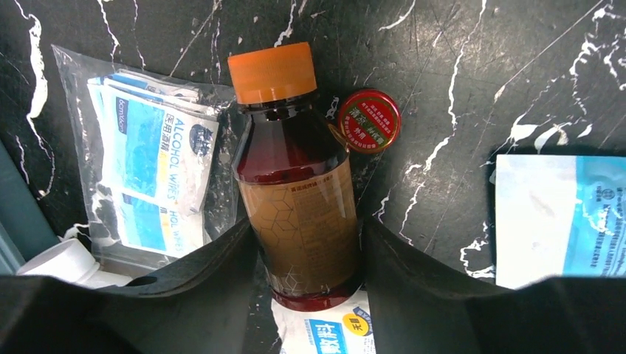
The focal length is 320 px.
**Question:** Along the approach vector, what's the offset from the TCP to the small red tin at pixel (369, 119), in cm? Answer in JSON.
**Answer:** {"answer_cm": 1.9}

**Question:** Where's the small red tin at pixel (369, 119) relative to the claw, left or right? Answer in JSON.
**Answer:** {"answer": "right"}

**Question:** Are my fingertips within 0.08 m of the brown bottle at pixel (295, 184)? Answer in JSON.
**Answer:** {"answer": true}

